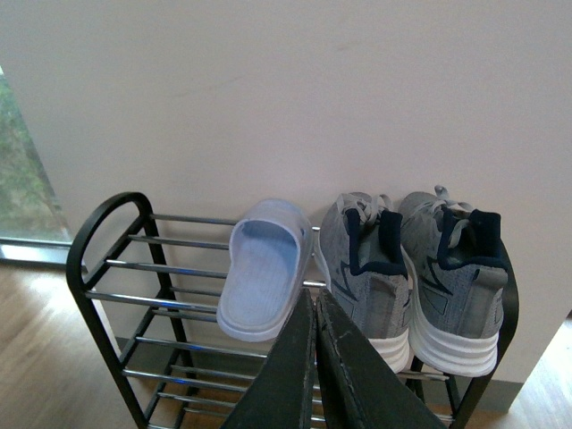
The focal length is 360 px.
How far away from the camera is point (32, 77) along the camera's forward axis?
52.2 cm

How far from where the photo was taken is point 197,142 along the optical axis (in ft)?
1.79

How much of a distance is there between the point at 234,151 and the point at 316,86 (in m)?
0.16

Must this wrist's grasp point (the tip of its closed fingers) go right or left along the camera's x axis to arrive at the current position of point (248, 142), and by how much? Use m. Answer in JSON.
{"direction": "left", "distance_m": 0.064}

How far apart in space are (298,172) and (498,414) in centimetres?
87.7

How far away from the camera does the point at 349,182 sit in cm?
55.0

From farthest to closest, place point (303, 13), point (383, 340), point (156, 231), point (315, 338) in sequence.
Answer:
point (156, 231) > point (303, 13) > point (383, 340) > point (315, 338)

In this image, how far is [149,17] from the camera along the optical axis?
0.46m

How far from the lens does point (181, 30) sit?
461mm

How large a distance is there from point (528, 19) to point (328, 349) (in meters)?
0.50

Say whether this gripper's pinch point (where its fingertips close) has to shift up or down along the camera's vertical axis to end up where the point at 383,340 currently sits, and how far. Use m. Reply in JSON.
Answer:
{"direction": "down", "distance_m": 0.088}

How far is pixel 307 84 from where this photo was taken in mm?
479

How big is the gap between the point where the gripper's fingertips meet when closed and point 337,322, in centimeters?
1.9

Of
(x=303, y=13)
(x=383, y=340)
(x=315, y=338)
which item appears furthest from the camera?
(x=303, y=13)

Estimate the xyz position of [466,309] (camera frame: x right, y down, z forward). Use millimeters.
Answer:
(155, 78, 304)

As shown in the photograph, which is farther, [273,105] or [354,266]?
[273,105]

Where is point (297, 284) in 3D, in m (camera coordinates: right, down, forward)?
(0.013, 0.081, 0.436)

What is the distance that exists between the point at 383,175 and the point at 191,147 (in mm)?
298

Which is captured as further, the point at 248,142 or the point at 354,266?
the point at 248,142

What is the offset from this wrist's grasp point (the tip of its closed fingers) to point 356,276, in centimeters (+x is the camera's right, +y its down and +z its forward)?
(5.5, 3.0, 22.0)

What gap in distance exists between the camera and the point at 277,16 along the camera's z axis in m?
0.44

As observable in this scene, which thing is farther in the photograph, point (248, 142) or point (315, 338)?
point (248, 142)

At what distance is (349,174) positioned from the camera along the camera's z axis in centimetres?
54.3

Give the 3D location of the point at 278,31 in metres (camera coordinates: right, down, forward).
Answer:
(-0.010, -0.236, 0.447)

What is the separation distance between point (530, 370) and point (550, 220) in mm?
370

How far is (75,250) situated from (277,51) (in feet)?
1.19

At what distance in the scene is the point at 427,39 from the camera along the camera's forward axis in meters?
0.43
